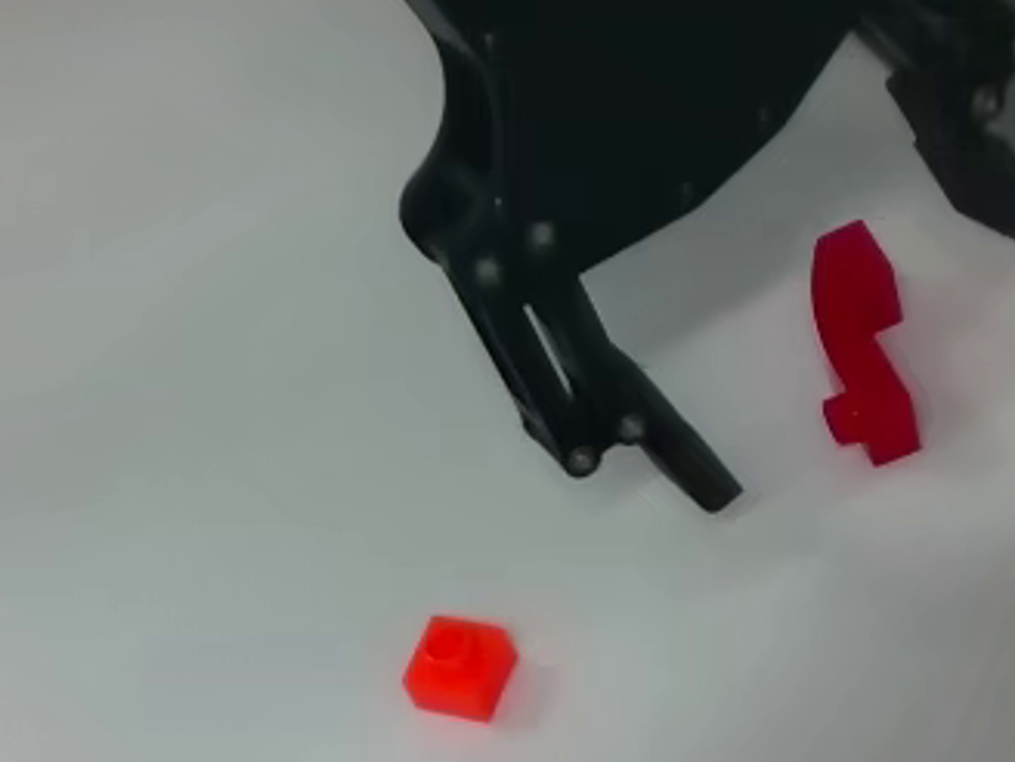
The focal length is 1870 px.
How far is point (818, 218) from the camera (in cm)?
39.1
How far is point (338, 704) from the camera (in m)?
0.361
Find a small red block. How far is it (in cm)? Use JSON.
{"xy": [459, 670], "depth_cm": 34.3}
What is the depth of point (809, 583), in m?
0.339
